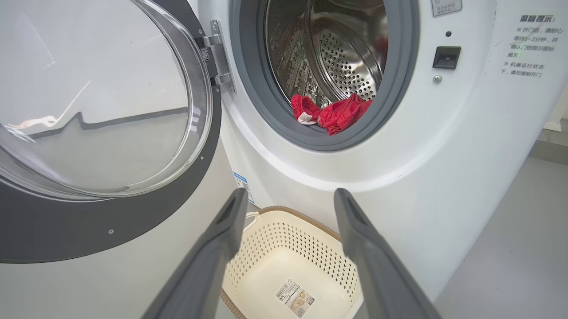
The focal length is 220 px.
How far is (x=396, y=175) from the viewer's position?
32.2cm

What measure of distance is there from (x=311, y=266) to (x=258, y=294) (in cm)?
15.1

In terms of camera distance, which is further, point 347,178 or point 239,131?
point 239,131

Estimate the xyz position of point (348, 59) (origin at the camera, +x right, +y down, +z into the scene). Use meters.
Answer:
(0.201, -0.377, 0.672)

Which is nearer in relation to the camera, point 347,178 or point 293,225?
point 347,178

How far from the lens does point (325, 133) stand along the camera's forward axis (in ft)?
1.465

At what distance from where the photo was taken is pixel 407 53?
0.802ft

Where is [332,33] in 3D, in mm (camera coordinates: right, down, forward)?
(151, -459, 670)

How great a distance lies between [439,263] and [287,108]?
425mm

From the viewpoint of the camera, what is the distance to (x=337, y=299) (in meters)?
0.494

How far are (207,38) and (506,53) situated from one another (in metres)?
0.460

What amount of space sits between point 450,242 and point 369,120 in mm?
215

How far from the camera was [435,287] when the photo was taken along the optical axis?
37.8cm

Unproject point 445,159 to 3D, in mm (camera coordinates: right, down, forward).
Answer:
(195, -24, 259)

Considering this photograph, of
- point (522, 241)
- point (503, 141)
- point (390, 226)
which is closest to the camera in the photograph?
point (503, 141)

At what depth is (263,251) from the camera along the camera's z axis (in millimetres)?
598

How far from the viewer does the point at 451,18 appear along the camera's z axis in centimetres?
20.4

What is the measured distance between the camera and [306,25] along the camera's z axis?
0.678 meters

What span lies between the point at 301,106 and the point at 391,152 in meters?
0.230

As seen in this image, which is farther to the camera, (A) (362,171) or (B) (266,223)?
(B) (266,223)

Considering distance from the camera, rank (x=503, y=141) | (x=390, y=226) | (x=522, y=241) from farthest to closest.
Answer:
(x=522, y=241), (x=390, y=226), (x=503, y=141)

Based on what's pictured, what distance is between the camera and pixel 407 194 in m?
0.320

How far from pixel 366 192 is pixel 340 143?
0.313ft
